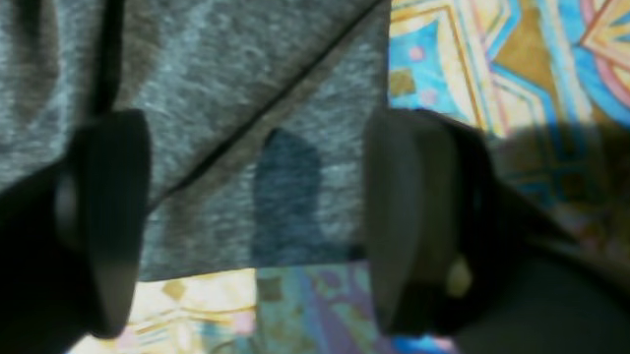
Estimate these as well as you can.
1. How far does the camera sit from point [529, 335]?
77 millimeters.
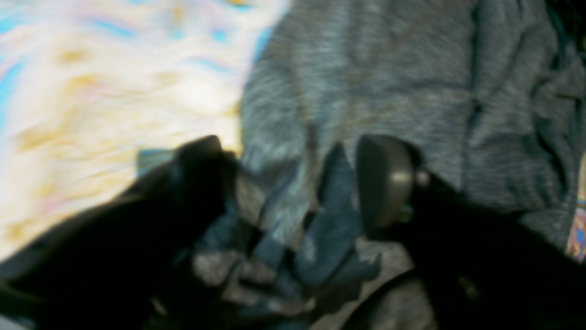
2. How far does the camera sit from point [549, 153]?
163 millimeters.
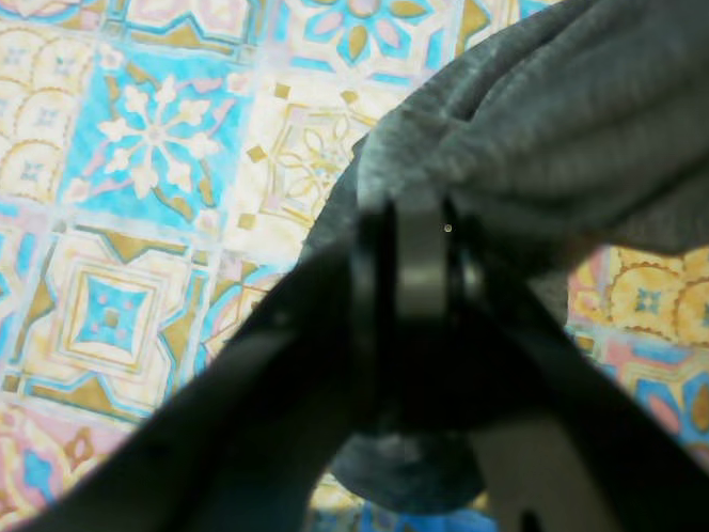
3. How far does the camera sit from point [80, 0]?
323 millimeters.
